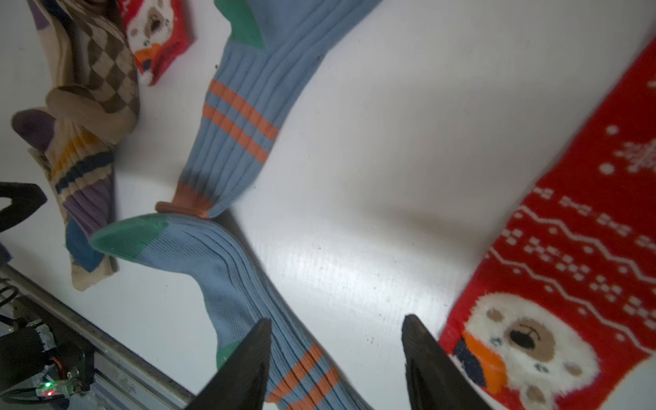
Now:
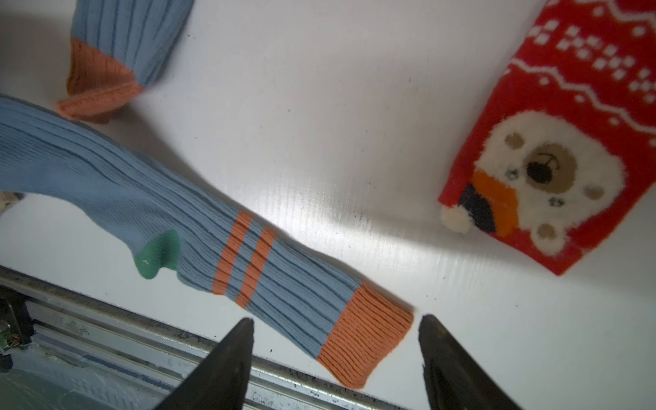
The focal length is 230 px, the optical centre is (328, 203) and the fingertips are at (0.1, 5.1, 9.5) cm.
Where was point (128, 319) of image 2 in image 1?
[169, 386]
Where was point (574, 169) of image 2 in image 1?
[553, 344]
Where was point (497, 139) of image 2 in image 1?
[481, 311]
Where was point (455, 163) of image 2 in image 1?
[450, 317]
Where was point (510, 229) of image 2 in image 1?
[499, 387]
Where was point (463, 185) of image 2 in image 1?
[456, 337]
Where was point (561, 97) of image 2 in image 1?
[533, 286]
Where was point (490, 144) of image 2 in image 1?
[476, 313]
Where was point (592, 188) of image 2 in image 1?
[571, 365]
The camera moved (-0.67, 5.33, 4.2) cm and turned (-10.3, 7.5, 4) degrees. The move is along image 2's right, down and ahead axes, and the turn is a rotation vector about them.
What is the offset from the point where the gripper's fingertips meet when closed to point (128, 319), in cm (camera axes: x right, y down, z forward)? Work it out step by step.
Match in image 1: (169, 386)
Lens distortion: small, but non-square pixels can throw off triangulation
Estimated depth ≈ 22.1 cm
Right of the camera ≈ -19.3 cm
Down from the camera ≈ 10.5 cm
From the fingertips = (right, down, depth) - fingertips = (-19.3, 10.5, 22.1) - (0.1, 5.1, 9.5) = (-19.4, 5.4, 12.6) cm
Between the fingers? no
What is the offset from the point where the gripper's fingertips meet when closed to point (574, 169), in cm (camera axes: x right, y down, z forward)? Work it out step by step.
Match in image 1: (553, 344)
Lens distortion: small, but non-square pixels can throw off triangulation
Estimated depth ≈ 10.3 cm
Right of the camera = (x - centre x) * depth / focal length = (574 - 328) * 10.3 / 230 = 11.0 cm
Down from the camera = (y - centre y) * depth / focal length = (169 - 203) * 10.3 / 230 = -1.5 cm
From the fingertips = (right, down, depth) - fingertips = (11.0, -1.5, 10.3) - (0.1, 5.1, 9.5) = (10.9, -6.6, 0.8) cm
Between the fingers? no
